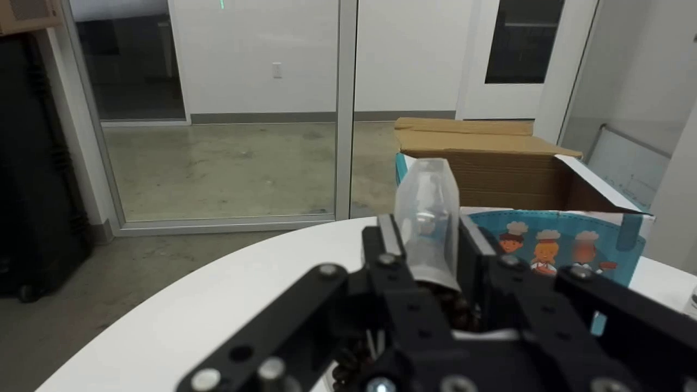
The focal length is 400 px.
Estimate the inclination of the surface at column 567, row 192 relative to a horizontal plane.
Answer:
75°
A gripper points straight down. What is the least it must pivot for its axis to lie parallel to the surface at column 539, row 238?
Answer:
2°
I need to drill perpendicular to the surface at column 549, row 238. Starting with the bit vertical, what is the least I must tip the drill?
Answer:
88°
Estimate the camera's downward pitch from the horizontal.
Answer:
29°
